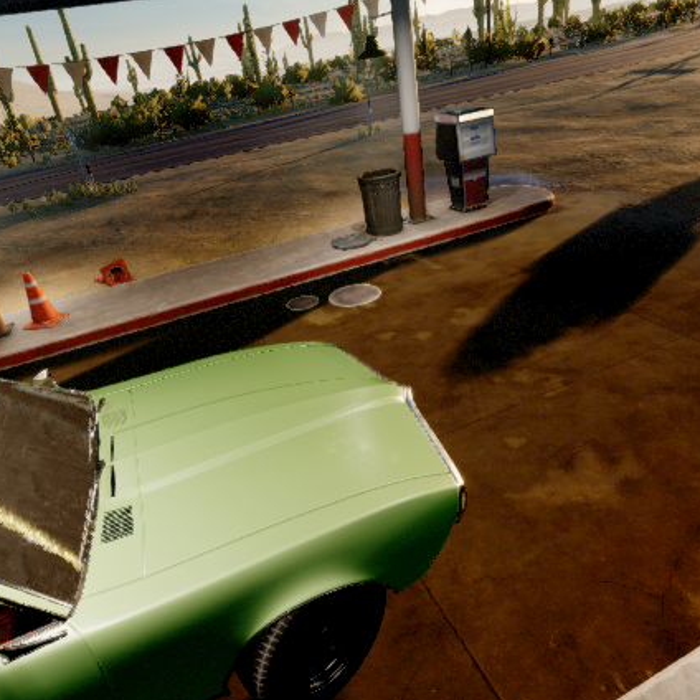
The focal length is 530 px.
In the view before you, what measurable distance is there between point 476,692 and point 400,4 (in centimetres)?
763

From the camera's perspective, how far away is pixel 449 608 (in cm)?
298

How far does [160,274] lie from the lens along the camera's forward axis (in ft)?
25.9

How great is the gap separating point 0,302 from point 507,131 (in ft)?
41.2

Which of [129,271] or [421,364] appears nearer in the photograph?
[421,364]

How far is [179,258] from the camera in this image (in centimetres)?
897

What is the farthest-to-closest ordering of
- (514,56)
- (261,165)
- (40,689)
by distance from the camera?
(514,56), (261,165), (40,689)

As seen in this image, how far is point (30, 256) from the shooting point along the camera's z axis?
10146 millimetres

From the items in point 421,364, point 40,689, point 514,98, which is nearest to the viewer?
point 40,689

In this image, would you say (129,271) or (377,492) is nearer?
(377,492)

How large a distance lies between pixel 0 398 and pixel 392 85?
32173mm

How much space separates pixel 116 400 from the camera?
337 centimetres

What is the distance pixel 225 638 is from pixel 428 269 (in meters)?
5.66

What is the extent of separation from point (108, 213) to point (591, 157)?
1101cm

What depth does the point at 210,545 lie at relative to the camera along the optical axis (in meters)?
2.29

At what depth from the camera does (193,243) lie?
378 inches

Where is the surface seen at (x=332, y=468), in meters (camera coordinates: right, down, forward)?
(-0.09, 0.57, 2.64)

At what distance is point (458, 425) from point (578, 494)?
102 centimetres

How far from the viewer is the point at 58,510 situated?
238cm

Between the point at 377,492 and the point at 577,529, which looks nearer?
the point at 377,492

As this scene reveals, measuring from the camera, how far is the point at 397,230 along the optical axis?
8006 mm

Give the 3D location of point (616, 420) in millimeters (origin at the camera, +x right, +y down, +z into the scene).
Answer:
(2026, 519, 4141)

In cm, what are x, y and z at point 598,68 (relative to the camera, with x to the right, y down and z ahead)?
(1054, -1202, 2199)
